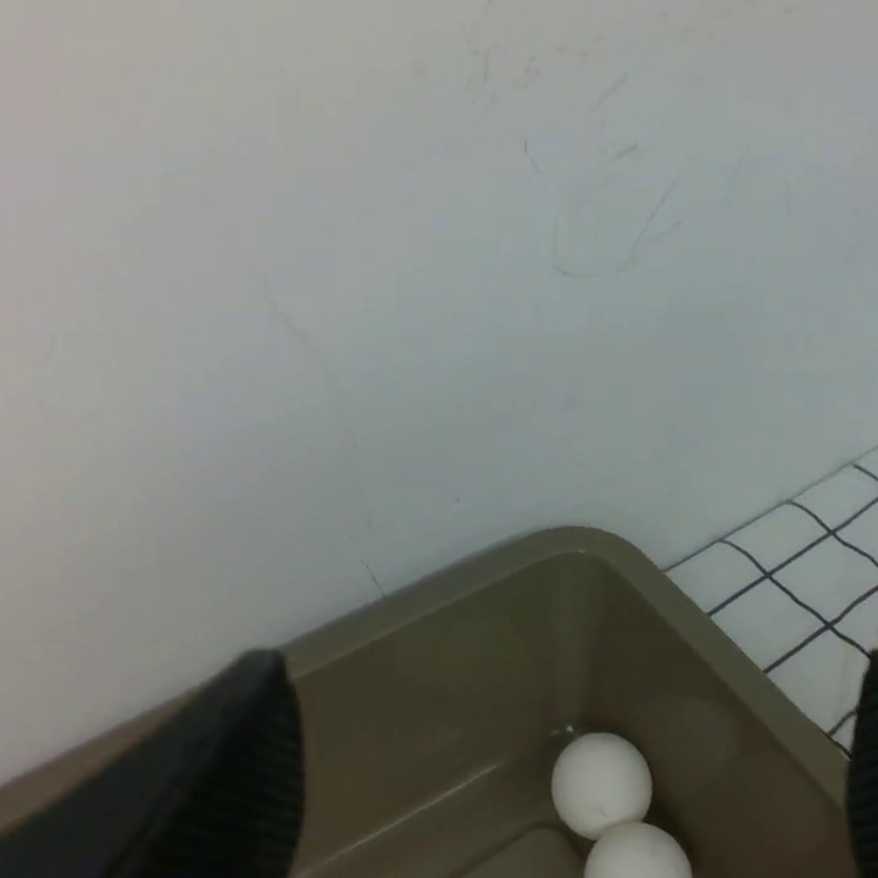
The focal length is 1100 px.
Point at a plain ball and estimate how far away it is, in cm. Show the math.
Position in the image: (601, 782)
Opposite edges: (554, 803), (645, 762)
Apparent span = sqrt((645 - 554)**2 + (803 - 762)**2) = 100 px
Physical span ~ 3.9 cm
Depth = focal length * physical span / apparent span = 1100 * 3.9 / 100 = 42.9 cm
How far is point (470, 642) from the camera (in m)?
0.433
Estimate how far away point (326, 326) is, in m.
0.344
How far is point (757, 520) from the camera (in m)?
0.583
